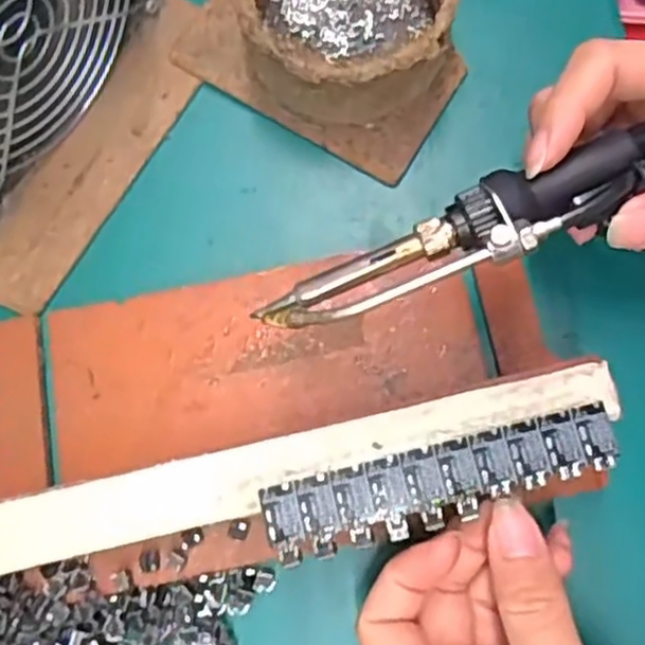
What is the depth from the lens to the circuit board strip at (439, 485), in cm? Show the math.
Edge pixels: (267, 533), (616, 442)
Real span across the line of sight ≈ 11.0 cm
Span in pixels = sqrt((616 - 267)^2 + (533 - 442)^2) = 361 px
Focal length ≈ 750 px
Depth = focal length * real span / span in pixels = 750 * 11.0 / 361 = 22.9 cm
